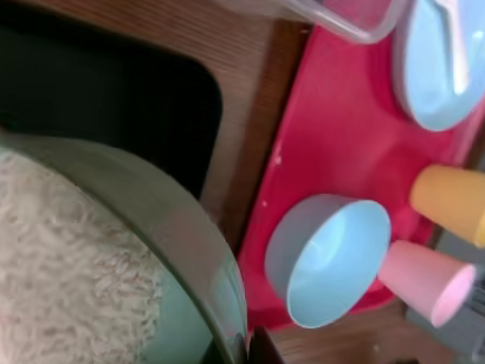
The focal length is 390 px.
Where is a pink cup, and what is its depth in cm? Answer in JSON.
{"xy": [427, 278], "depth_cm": 39.5}
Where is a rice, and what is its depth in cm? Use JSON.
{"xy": [38, 273], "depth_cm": 12.3}
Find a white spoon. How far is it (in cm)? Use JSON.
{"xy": [456, 44], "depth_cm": 35.3}
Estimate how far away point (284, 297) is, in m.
0.296
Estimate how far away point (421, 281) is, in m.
0.398
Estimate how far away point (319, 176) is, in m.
0.328
